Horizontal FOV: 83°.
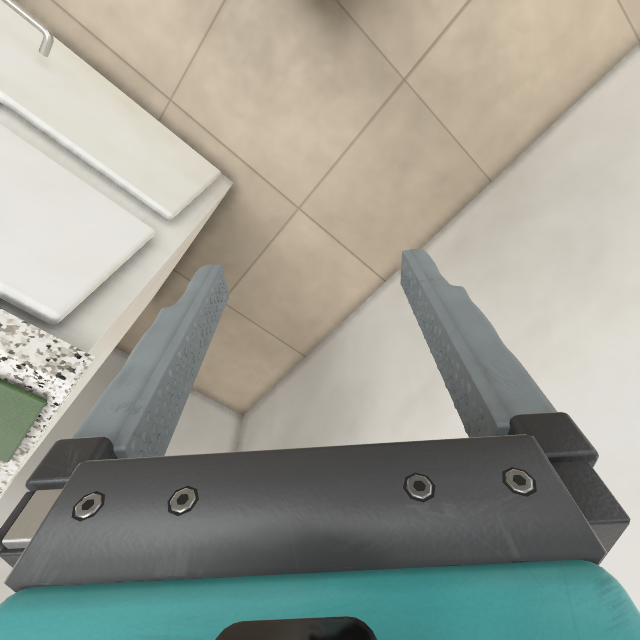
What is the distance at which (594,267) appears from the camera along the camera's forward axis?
662 millimetres

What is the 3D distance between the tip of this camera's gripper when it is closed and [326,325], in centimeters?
122.0

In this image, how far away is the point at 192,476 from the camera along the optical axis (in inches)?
2.36

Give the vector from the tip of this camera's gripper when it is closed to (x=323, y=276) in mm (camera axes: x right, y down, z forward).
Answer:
(16, -133, 1106)

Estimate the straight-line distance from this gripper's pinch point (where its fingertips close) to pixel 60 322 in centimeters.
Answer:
36.1

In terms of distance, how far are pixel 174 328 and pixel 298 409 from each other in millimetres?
1184

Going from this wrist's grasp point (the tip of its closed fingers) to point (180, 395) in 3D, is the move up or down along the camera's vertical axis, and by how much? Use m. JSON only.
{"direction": "down", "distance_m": 0.044}

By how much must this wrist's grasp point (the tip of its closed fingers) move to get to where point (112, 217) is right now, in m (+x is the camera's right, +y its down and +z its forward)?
(-0.313, -0.135, 0.382)

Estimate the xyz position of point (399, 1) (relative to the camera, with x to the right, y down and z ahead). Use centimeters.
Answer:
(19.4, -77.6, 87.6)

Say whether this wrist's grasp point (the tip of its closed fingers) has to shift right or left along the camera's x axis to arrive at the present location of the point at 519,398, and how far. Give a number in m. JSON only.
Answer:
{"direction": "right", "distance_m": 0.049}

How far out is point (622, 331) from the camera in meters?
0.561

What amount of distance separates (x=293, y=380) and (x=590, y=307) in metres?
1.027

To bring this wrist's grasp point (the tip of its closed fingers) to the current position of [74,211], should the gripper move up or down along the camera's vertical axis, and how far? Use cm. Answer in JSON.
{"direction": "up", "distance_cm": 12.9}

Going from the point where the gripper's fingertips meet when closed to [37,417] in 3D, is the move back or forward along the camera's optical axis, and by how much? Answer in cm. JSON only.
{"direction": "forward", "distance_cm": 19.4}

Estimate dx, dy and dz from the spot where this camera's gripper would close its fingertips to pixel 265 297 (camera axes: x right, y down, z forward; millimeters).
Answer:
(-196, -61, 1149)

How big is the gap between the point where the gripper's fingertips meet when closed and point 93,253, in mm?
427

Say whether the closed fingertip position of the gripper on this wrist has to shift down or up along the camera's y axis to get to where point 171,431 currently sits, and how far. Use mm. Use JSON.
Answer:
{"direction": "down", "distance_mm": 53}

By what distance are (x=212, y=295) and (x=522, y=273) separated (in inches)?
32.18

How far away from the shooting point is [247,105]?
989mm

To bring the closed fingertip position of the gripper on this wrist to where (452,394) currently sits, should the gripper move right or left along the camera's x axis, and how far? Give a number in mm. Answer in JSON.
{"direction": "right", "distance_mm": 42}
